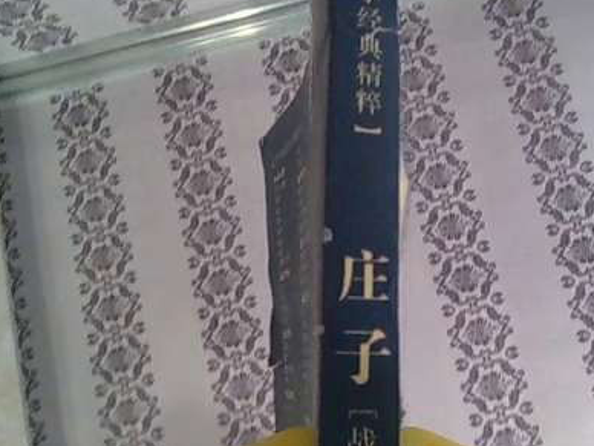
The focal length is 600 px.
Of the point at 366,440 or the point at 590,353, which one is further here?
the point at 590,353

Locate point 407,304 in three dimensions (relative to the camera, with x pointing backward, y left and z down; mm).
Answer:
(-650, -122, 89)

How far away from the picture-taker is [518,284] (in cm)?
63.2

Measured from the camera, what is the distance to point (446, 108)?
0.679 m

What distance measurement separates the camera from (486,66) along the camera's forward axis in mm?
678

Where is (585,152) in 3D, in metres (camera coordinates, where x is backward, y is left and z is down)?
(-0.642, -0.320, -0.078)

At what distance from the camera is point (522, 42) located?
0.675 m

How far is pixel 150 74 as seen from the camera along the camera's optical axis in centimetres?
75.6

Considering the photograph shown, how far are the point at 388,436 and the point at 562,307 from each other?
2.046 feet

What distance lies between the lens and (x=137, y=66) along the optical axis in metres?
0.753

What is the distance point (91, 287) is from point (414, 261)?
374mm

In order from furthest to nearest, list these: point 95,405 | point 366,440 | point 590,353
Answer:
point 95,405
point 590,353
point 366,440

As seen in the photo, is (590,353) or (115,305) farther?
(115,305)

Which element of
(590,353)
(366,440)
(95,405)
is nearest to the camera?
(366,440)

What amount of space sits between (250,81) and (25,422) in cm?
44.2

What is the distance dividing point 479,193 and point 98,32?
47.8 cm

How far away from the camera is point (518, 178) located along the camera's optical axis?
65.1cm

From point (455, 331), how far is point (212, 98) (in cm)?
39.3

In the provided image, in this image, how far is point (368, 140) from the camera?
0.073 meters

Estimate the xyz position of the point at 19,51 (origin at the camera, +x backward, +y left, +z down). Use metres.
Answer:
(-0.733, 0.321, -0.199)

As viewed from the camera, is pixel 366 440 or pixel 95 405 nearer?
pixel 366 440

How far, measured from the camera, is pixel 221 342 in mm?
682

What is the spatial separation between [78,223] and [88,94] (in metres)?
0.160
